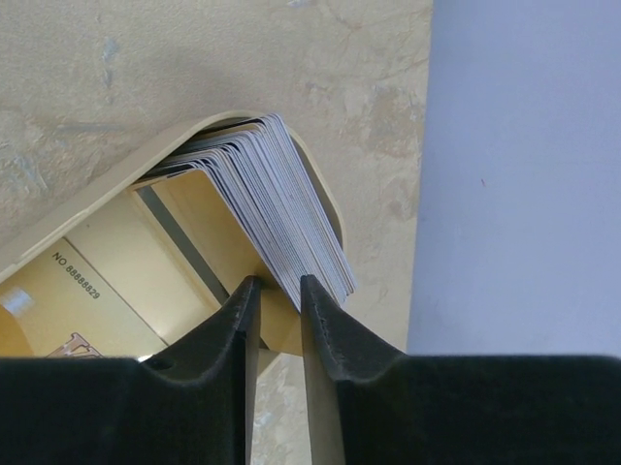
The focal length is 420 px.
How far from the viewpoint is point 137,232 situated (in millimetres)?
174

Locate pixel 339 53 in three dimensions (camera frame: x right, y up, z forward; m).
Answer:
(0.015, 0.099, 0.234)

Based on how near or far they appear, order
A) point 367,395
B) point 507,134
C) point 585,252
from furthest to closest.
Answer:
1. point 507,134
2. point 585,252
3. point 367,395

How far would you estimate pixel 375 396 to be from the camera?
0.141ft

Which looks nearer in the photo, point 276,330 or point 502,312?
point 276,330

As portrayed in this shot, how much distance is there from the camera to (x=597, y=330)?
0.786 feet

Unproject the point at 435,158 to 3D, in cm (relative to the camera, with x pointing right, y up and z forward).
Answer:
(8.9, 5.3, 31.0)

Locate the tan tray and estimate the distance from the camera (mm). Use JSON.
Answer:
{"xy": [39, 240], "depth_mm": 141}

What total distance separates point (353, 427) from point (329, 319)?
4.8 cm

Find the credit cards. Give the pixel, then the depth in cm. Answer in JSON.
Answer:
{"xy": [272, 193], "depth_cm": 14.3}

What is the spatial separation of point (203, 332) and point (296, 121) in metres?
0.156

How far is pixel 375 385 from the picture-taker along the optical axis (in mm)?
42

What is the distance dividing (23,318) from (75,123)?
78mm

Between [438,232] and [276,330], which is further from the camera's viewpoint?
[438,232]

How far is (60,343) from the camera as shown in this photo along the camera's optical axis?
0.533 feet

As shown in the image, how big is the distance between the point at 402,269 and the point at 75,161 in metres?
0.215

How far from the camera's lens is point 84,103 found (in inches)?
6.30

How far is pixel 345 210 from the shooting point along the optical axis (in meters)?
0.256

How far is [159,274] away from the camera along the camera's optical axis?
0.184m
